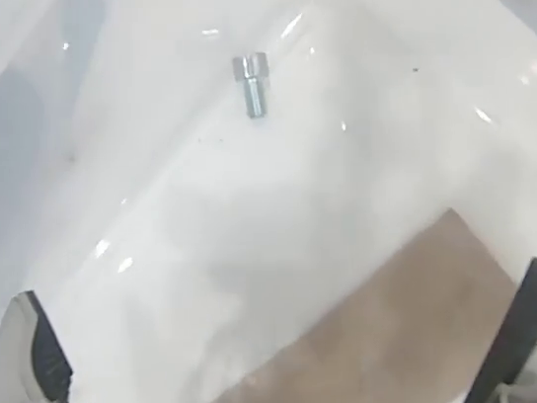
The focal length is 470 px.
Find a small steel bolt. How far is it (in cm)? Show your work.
Pixel: (251, 86)
Endpoints: (248, 54), (257, 118)
Size in the image = sqrt((257 - 248)**2 + (118 - 54)**2) = 65 px
Real size ~ 2.4 cm
Depth = focal length * real size / size in the image = 470 * 2.4 / 65 = 17.4 cm
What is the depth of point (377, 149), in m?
0.175
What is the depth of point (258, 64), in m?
0.175
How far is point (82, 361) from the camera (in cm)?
19.7
